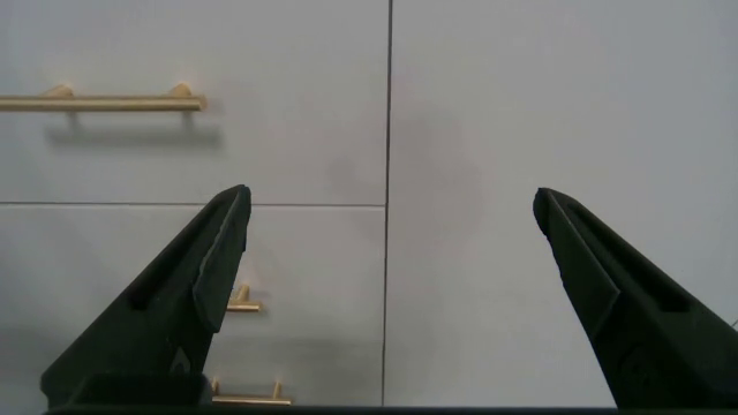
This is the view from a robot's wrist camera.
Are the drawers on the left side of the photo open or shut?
The drawers on the left appear to be shut.
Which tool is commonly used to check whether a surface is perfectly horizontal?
A spirit level.
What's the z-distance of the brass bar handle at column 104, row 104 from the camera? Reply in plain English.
242 millimeters or so.
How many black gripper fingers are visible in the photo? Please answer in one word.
Two
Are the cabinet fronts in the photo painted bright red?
No, they are pale grey or white.
